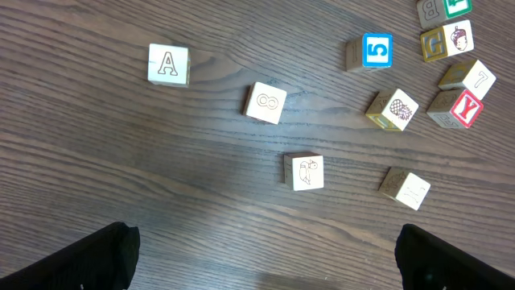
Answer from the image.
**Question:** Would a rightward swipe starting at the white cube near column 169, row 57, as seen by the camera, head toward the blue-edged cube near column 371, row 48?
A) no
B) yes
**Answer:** B

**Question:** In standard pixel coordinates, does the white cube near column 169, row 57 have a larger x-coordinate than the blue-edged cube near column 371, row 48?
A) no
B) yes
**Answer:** A

